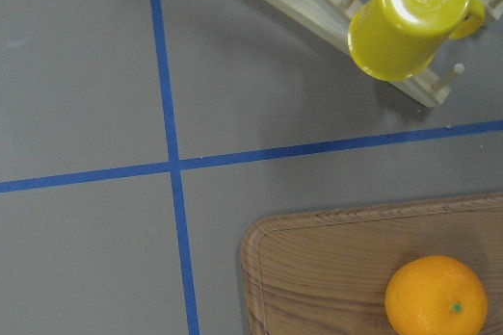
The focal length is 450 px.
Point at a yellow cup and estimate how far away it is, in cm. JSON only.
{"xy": [399, 30], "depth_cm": 32.3}
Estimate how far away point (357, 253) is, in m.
0.403
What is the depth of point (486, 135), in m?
0.427
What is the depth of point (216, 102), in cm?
43.4
